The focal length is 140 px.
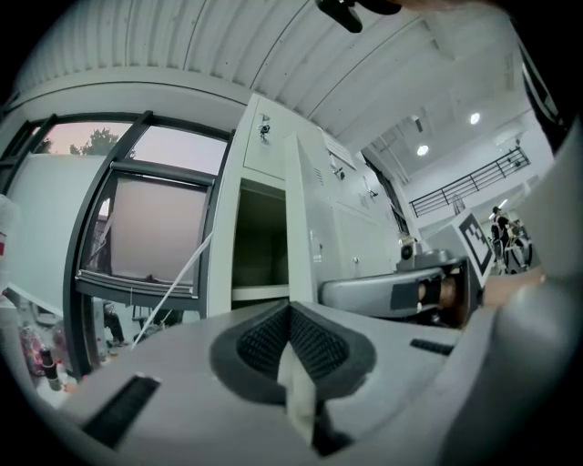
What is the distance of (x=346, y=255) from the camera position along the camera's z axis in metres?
0.349

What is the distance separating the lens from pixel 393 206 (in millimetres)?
3198

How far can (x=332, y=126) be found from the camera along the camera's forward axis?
1.390 metres

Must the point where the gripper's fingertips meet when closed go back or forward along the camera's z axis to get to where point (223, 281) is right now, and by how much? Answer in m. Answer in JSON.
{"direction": "forward", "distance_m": 0.070}

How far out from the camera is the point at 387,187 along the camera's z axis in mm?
3856

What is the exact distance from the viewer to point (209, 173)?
0.882m

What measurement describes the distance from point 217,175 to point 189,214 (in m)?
0.352

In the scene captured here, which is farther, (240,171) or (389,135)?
(389,135)

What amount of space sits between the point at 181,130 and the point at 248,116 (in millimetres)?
1244

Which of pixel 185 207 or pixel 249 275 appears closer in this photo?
pixel 249 275

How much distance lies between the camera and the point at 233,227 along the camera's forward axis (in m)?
0.214

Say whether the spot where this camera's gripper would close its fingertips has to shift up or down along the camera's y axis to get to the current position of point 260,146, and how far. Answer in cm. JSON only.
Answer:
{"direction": "up", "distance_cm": 27.4}

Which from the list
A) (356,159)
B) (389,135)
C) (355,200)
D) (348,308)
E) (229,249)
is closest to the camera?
(348,308)

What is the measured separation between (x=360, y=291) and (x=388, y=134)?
487.2 cm

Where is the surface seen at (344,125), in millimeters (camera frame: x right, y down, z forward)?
(655, -1330, 1362)

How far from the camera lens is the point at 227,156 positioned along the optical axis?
39.87 inches

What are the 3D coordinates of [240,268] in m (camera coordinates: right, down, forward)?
(-0.226, 0.157, 0.580)

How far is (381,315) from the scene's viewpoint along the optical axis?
0.080 meters

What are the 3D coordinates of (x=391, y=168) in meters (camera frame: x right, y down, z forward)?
(3.489, -2.271, 3.923)

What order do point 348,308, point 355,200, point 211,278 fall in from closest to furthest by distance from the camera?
point 348,308 < point 211,278 < point 355,200

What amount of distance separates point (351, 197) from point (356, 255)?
0.224m

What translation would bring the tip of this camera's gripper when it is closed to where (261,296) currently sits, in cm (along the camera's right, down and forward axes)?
(-6.2, 6.2, 12.8)

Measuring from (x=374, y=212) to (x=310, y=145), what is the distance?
406mm

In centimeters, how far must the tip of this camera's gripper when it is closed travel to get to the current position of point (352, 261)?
29.3

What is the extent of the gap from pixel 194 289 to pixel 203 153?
3.618 feet

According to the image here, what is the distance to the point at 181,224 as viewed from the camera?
78.3 centimetres

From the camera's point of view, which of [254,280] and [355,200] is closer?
[355,200]
